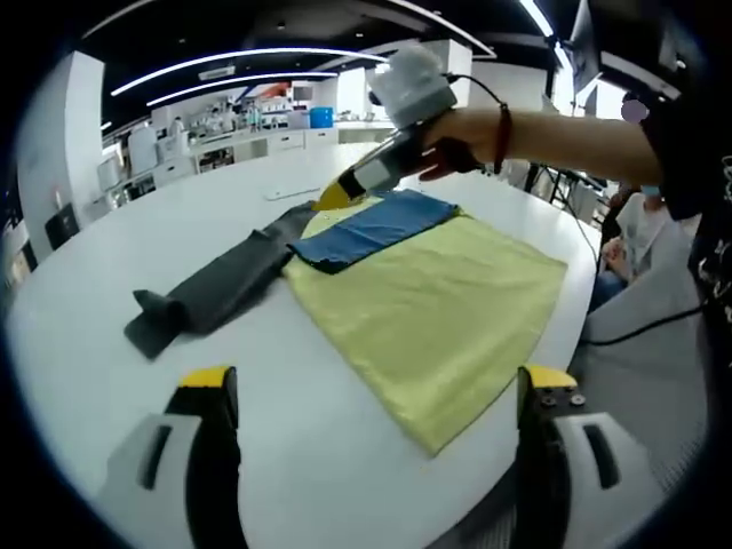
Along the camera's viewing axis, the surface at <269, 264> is 277mm out.
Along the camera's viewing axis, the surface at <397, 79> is 172mm out.
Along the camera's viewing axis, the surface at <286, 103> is 4537mm out.
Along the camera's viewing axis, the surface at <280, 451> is 127mm out.
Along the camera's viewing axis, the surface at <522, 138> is 173mm out.
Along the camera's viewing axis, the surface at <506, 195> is 619mm out.
